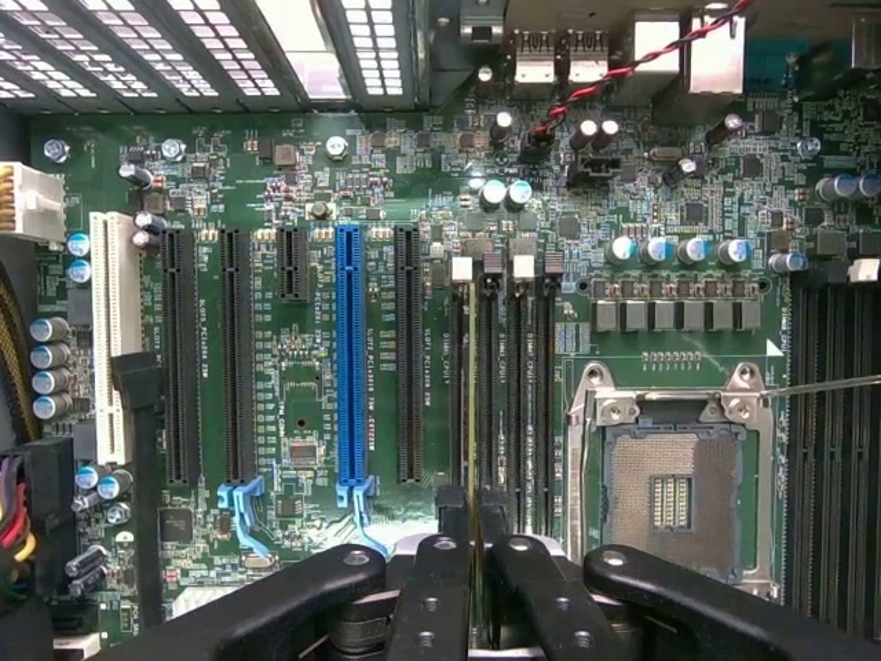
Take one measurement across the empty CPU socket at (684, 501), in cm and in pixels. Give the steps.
Physical size ≈ 4.8 cm
Edges: (609, 500), (737, 503)
Size in pixels = √((737 − 609)² + (503 − 500)²) = 128 px
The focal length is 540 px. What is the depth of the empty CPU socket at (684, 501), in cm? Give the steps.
Distance from the camera = focal length × physical size ÷ size in pixels = 540 × 4.8 ÷ 128 = 20.2 cm
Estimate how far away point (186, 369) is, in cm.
19.0
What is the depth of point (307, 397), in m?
0.20
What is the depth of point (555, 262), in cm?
17.8
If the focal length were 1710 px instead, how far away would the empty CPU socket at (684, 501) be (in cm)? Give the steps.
Distance from the camera = focal length × physical size ÷ size in pixels = 1710 × 4.8 ÷ 128 = 64.1 cm
